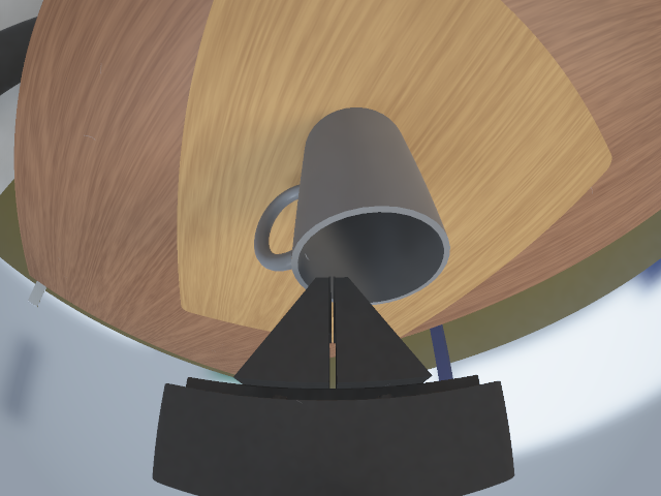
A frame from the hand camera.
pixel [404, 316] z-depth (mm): 403
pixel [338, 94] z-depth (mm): 157
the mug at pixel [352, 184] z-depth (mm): 108
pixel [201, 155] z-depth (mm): 188
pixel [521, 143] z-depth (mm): 175
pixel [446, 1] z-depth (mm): 103
